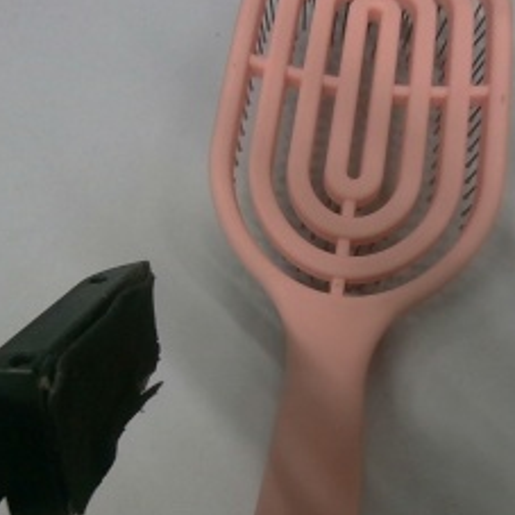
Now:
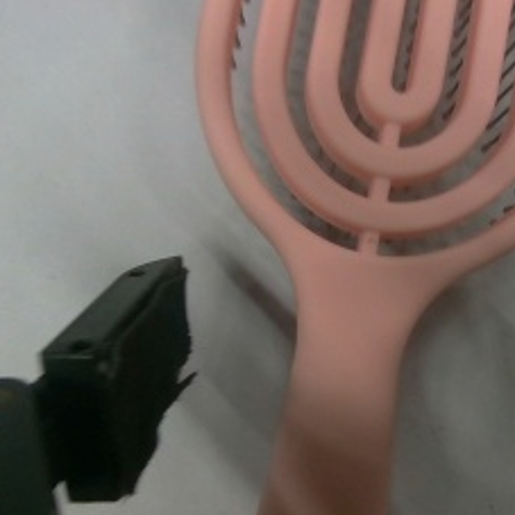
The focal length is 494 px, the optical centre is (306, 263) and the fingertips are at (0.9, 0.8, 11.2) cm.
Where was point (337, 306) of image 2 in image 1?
[315, 336]
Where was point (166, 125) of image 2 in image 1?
[187, 207]
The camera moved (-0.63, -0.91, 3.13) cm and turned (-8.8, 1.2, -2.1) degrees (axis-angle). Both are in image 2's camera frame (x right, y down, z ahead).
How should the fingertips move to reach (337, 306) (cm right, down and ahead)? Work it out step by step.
Same point in image 1: (315, 336)
Lens distortion: small
Corrected for the turn = (315, 336) rotated by (8.8, -1.2, 2.1) degrees = (303, 260)
Disparity in y = 260 − 306 = -46 px
Pixels from centre = 260 − 263 = -3 px
Depth = (focal length × move down − pixels from centre × move ahead) ÷ disparity = (494 × (-0.91) − (-3) × 3.13) ÷ (-46) = (-449.54 − (-9.39)) ÷ (-46) = -440.15 ÷ (-46) = 9.6 cm
Right of the camera = (x − centre x) × depth ÷ focal length = (337 − 306) × 9.6 ÷ 494 = 0.6 cm
Down from the camera = (y − centre y) × depth ÷ focal length = (306 − 263) × 9.6 ÷ 494 = 0.8 cm
Offset = (right, down, depth) − fingertips = (0.6, 0.8, 9.6) − (0.9, 0.8, 11.2) = (-0.3, 0.0, -1.6) cm
Would the fingertips close on that exact spot? yes
